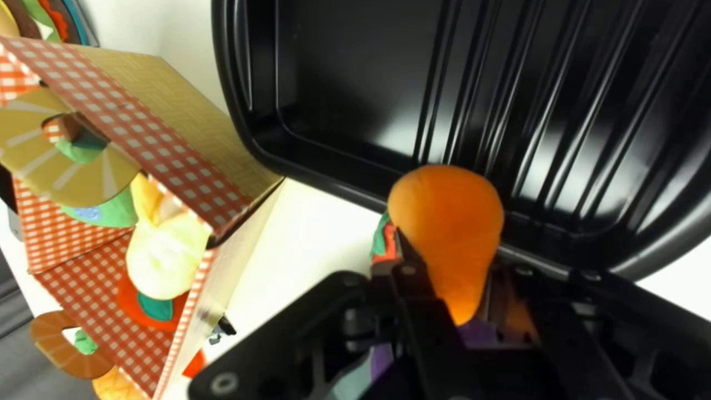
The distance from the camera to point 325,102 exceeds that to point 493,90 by 5 cm.
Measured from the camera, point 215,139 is 26 cm away.
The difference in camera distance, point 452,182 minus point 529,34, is -3 cm.
